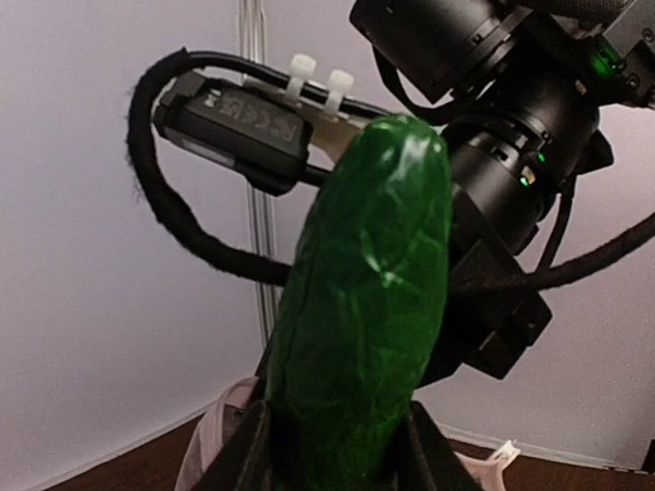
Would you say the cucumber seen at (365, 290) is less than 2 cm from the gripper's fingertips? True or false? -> False.
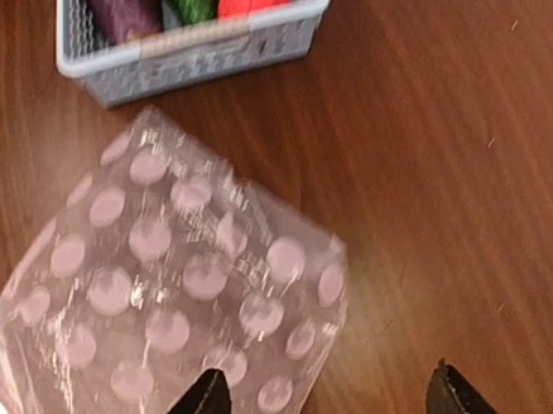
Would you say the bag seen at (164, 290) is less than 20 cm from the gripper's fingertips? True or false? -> True.
